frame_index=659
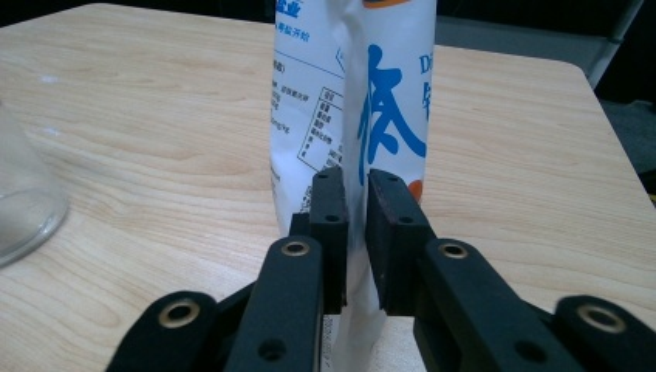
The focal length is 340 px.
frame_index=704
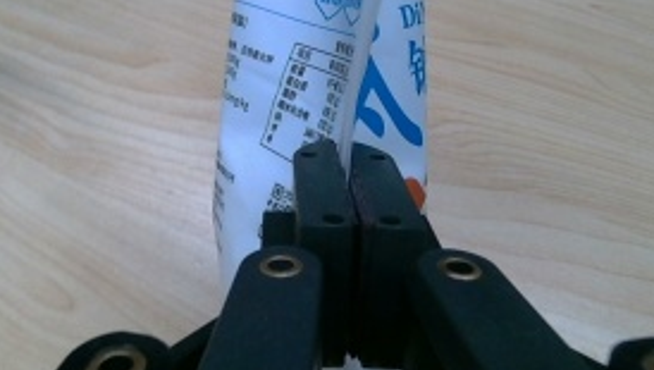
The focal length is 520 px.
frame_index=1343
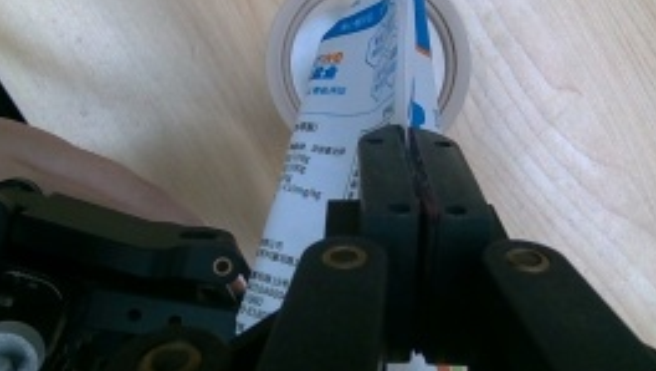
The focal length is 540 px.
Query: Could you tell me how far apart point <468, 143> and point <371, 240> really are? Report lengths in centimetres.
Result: 23.3 centimeters
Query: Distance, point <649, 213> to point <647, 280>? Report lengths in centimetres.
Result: 4.0 centimeters
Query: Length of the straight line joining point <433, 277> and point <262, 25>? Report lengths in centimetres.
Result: 23.7 centimeters
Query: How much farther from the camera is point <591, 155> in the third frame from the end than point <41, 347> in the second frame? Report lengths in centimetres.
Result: 8.5 centimeters
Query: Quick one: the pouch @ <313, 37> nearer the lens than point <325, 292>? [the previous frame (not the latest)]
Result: nope
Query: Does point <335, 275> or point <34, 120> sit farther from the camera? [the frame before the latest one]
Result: point <34, 120>
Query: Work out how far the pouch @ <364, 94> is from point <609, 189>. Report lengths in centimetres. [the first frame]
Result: 23.9 centimeters
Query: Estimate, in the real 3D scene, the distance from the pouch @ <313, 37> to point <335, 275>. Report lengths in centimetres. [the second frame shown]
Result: 5.0 centimeters
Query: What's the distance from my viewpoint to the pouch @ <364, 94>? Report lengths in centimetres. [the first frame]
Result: 9.7 centimeters
